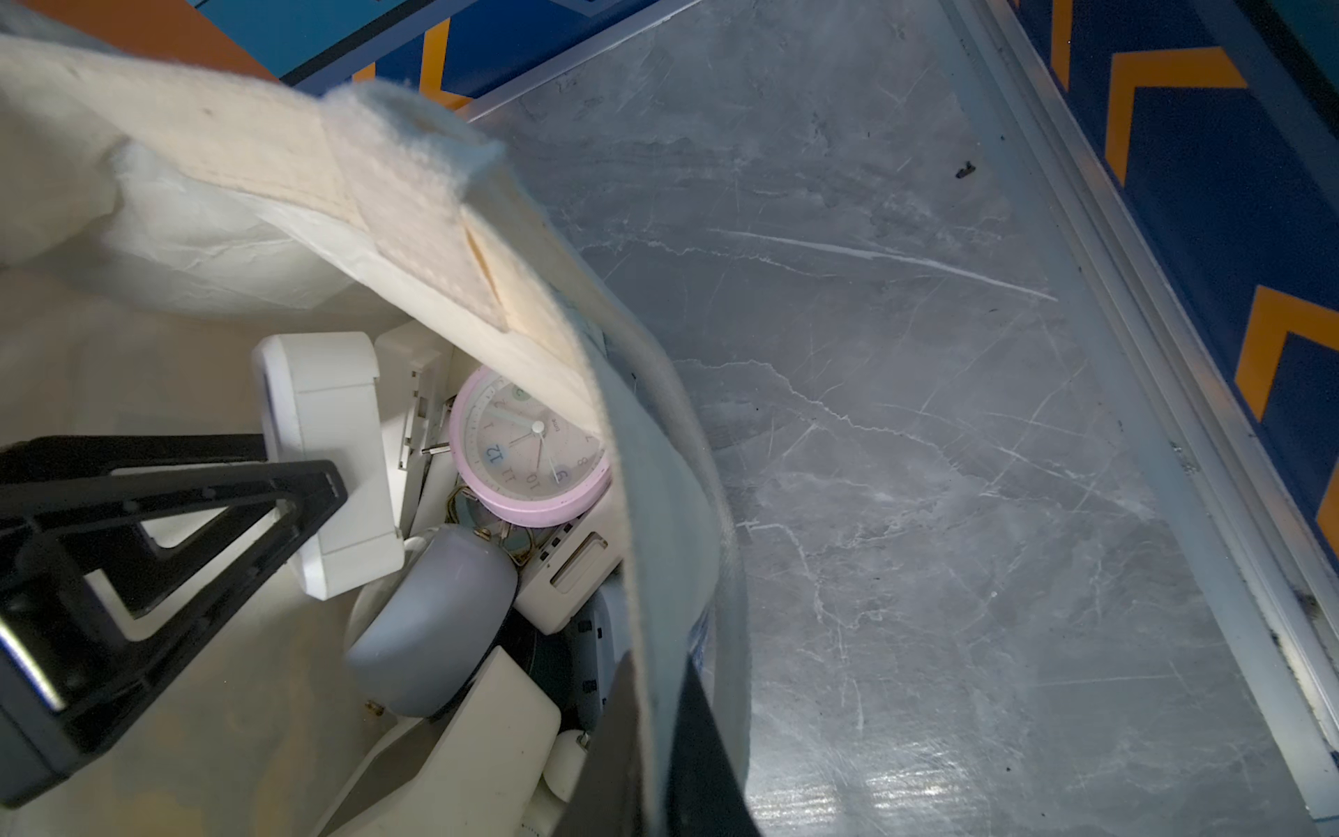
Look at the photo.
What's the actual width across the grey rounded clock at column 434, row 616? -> roughly 0.053 m
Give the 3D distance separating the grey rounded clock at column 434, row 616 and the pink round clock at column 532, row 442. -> roughly 0.091 m
